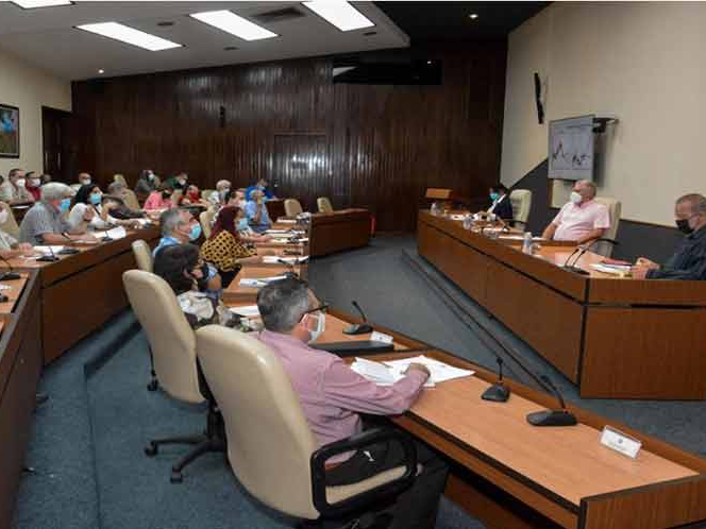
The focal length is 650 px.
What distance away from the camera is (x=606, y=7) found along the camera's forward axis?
8.55 meters

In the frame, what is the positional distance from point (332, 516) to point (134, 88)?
14.1 metres

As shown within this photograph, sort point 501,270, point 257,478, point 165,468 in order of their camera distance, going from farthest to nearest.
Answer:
1. point 501,270
2. point 165,468
3. point 257,478

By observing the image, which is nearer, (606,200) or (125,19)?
(606,200)

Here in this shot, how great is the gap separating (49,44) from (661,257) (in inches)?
377

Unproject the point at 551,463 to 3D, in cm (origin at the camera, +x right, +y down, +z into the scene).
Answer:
(52, 52, 171)

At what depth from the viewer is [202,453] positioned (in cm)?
302

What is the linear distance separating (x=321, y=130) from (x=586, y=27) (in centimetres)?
615

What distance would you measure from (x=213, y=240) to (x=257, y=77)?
31.3 feet

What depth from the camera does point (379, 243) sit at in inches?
483

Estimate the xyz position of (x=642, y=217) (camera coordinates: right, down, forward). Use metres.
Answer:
(3.36, -0.55, 7.58)

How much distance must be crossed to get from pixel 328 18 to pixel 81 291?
7.26 metres

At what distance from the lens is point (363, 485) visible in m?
1.96

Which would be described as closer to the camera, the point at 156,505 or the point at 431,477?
the point at 431,477

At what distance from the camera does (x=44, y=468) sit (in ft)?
9.39

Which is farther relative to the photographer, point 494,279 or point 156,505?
point 494,279

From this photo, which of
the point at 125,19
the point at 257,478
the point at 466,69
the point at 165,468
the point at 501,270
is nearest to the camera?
the point at 257,478

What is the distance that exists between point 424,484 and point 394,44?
11.9 m

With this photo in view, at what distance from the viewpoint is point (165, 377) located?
9.80 ft

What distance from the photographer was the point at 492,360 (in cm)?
485

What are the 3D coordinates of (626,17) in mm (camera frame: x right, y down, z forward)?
(3361, -3035, 8030)

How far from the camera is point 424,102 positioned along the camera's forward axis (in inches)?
535

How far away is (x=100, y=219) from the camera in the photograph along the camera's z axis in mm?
6830
